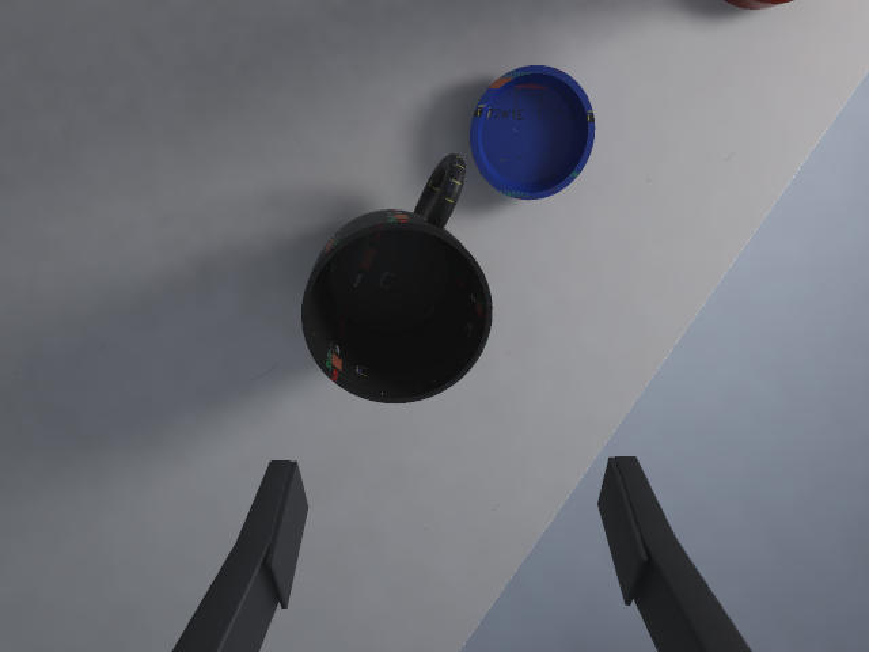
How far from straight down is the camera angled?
21°
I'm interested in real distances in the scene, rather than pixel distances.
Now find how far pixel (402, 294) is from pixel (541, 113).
14cm
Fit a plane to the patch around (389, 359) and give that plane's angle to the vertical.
5°
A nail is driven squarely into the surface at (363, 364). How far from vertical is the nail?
87°
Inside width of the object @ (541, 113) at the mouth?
7cm
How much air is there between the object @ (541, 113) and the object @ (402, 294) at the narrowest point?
2cm
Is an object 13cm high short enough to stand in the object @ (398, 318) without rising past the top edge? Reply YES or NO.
NO
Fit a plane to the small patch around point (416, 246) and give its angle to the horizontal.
0°
